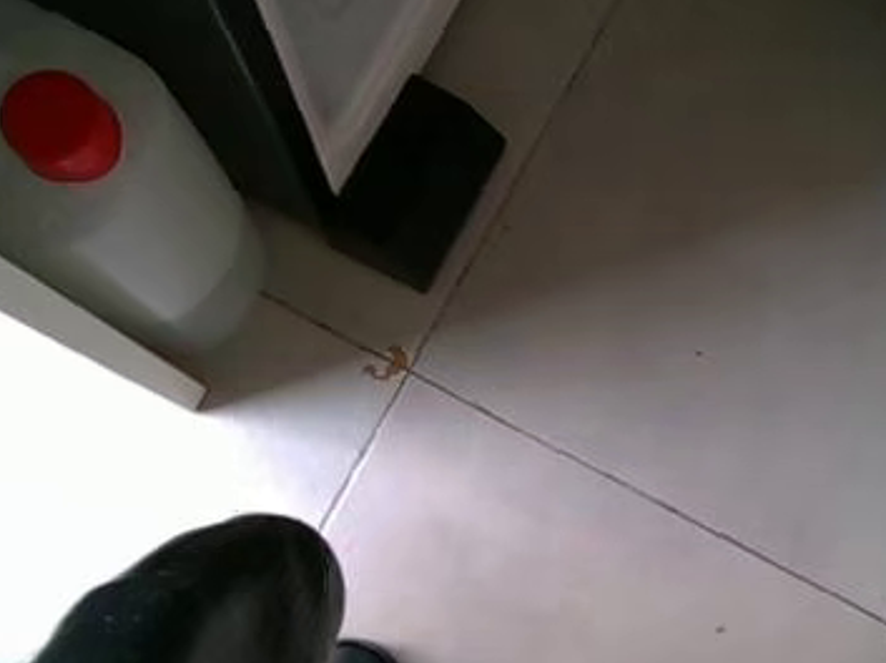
Edge to edge, how wide is the red cap? [m]
0.045
